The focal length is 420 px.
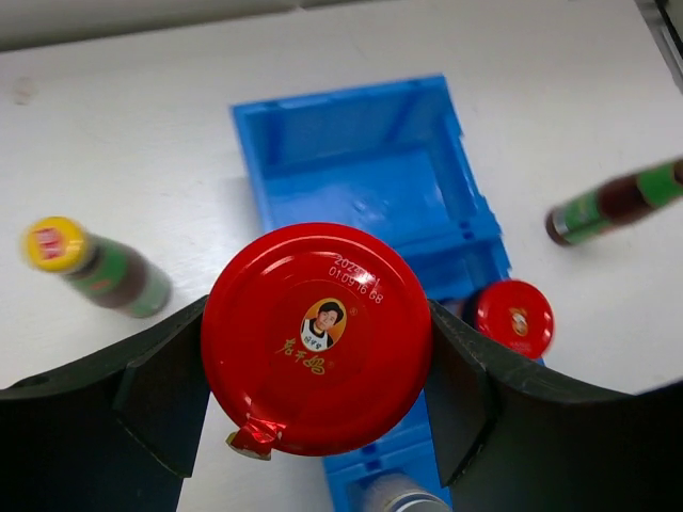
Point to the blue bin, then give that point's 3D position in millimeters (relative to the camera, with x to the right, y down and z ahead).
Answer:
(352,94), at (17, -149, 376)

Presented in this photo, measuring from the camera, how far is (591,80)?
56.8cm

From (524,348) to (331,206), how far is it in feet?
0.803

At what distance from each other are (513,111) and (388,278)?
51.1 cm

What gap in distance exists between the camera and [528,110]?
0.540 m

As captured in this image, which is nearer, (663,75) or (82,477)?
(82,477)

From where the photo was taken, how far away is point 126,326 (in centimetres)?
40.7

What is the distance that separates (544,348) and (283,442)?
0.891 feet

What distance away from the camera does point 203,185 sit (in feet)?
1.478

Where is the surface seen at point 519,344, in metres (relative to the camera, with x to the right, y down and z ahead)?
(0.142, 0.064, 0.319)

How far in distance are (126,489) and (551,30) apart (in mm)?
704

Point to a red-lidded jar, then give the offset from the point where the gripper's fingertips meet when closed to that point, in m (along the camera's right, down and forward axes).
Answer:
[316,338], offset (0.001, 0.005, -0.034)

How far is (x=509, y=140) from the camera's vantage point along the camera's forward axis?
0.525 metres

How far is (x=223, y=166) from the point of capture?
45.8 cm

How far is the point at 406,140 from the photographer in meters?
0.488

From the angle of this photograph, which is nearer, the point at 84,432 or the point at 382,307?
the point at 84,432

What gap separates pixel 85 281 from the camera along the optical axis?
26.7cm

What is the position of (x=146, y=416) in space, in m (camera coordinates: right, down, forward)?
(-0.041, 0.034, 0.091)

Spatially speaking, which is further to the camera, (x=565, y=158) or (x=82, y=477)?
(x=565, y=158)
